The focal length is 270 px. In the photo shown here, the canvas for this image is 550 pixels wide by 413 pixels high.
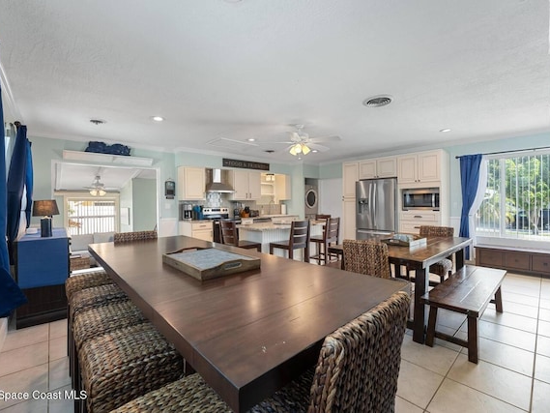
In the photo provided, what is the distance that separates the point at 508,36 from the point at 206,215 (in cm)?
551

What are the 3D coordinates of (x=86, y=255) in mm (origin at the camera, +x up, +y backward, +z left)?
(-964, -5106, 3688)

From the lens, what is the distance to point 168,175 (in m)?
5.43

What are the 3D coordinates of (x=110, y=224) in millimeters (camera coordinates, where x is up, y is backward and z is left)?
(-691, -9840, 6182)

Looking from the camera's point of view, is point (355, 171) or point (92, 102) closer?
point (92, 102)

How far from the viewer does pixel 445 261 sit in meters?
3.20

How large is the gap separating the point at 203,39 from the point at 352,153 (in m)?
4.83

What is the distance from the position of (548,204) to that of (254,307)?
567 centimetres

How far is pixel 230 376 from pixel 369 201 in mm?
5684

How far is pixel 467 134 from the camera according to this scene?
15.1ft

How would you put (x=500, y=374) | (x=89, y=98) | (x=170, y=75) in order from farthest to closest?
(x=89, y=98) → (x=170, y=75) → (x=500, y=374)

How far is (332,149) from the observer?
5.62 m

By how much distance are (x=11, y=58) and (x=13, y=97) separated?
951mm

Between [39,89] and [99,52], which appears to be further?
[39,89]

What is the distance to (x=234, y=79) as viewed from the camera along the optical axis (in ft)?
7.97

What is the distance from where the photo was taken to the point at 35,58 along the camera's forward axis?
2017 millimetres

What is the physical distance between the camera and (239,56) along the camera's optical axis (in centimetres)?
206

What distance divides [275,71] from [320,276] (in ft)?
6.01

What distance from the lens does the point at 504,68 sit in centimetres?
232

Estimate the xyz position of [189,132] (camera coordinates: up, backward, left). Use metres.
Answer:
(1.17, -4.17, 1.35)

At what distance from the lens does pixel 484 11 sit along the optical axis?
1.63 m

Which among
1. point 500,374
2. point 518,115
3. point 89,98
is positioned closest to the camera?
point 500,374
